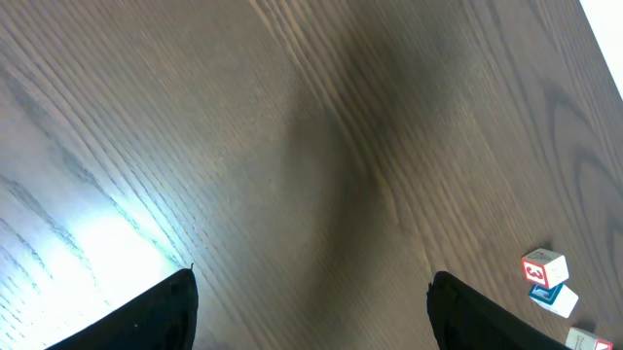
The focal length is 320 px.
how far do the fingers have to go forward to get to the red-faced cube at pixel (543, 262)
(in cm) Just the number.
20.4
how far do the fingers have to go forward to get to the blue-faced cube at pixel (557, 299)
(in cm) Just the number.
18.6
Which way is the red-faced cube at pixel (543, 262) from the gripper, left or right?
right
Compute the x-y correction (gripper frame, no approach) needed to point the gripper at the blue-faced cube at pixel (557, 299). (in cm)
27.5 to the right / 21.0 down
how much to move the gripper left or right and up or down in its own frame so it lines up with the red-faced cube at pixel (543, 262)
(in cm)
25.9 to the right / 17.2 down
